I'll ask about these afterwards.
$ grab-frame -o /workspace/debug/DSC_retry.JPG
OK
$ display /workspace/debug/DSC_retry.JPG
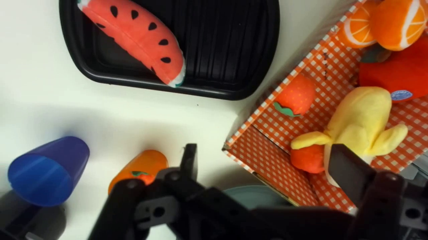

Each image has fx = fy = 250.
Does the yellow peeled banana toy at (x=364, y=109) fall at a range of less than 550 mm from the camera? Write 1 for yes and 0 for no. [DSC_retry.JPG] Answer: 1
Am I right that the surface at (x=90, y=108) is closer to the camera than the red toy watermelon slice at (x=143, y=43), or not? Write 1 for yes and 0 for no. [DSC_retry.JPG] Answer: 0
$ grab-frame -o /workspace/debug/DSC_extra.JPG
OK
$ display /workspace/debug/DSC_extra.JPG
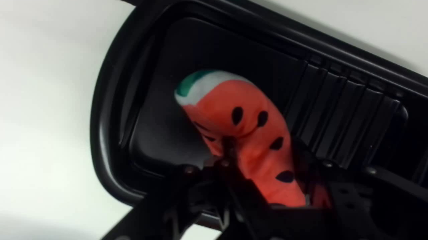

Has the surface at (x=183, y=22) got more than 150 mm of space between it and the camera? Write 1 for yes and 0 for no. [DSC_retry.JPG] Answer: 1
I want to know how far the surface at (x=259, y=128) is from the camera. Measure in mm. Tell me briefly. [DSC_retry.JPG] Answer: Around 357 mm.
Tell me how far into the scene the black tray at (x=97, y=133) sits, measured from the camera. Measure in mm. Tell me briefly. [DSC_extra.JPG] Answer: 158 mm.
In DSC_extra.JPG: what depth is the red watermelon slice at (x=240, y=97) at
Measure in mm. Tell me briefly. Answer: 143 mm or so.
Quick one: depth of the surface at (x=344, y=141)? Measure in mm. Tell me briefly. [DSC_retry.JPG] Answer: Depth: 271 mm.
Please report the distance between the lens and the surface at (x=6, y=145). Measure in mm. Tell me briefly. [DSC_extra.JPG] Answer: The depth is 182 mm.
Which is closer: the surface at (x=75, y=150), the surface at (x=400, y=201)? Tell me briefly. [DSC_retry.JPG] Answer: It's the surface at (x=400, y=201).
